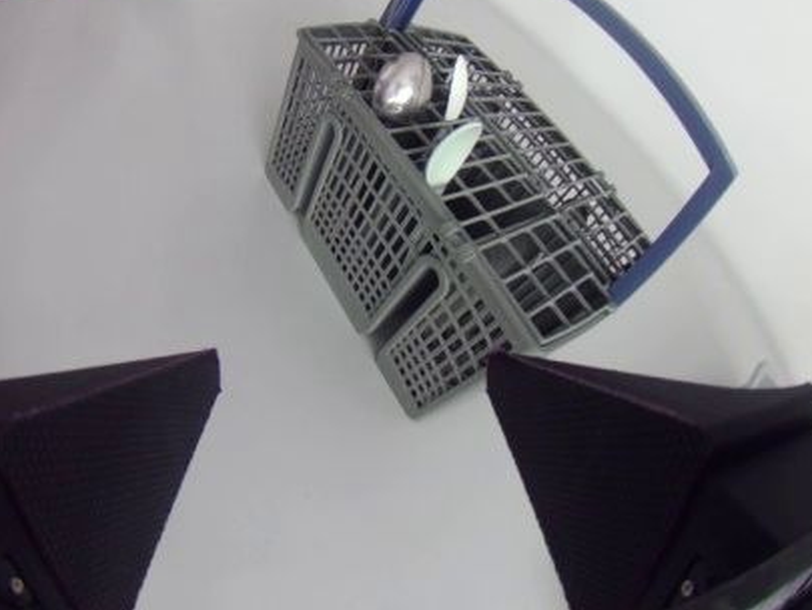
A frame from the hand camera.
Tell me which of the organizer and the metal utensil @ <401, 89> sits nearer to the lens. organizer
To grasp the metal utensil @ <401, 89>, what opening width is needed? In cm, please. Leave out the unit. 2.8
